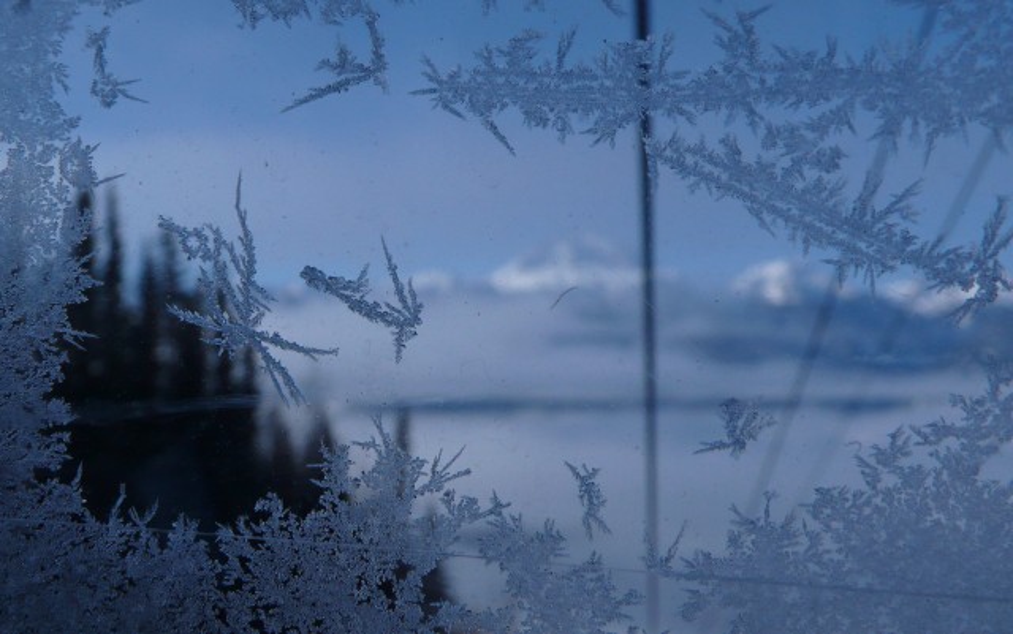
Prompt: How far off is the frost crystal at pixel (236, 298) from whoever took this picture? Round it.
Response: ~22 centimetres

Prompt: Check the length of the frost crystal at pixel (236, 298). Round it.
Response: ~3 centimetres

